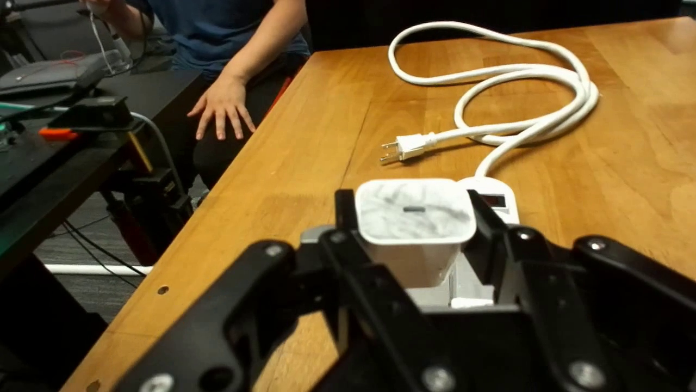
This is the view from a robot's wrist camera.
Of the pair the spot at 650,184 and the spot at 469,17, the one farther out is the spot at 469,17.
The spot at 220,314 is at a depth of 3.5 inches.
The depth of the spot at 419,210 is 6.1 inches.
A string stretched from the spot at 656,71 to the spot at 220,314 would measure 23.4 inches.
